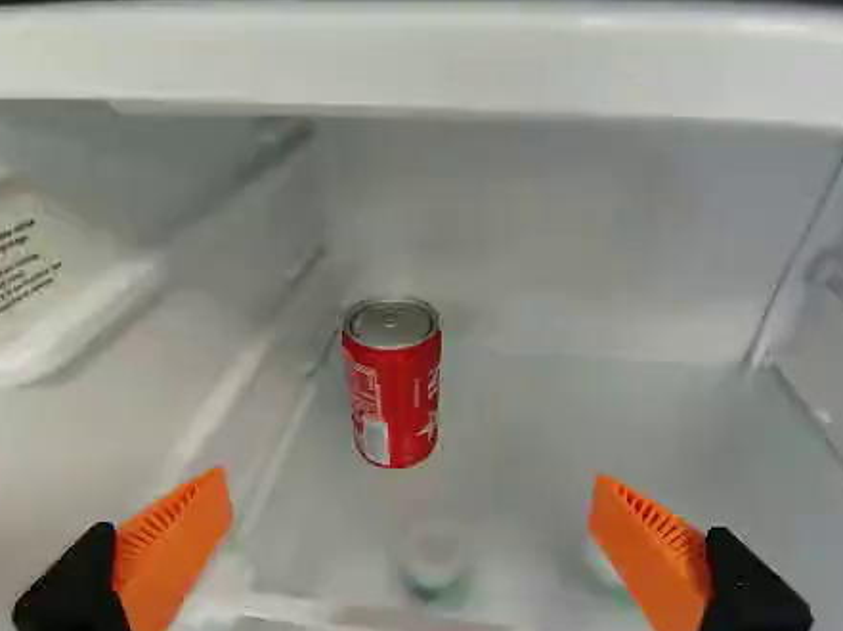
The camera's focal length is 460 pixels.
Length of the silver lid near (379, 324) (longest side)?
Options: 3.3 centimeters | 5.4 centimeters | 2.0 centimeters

5.4 centimeters

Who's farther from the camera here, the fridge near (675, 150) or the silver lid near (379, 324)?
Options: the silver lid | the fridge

the fridge

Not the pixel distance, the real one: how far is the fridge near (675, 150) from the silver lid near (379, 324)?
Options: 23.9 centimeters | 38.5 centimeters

23.9 centimeters

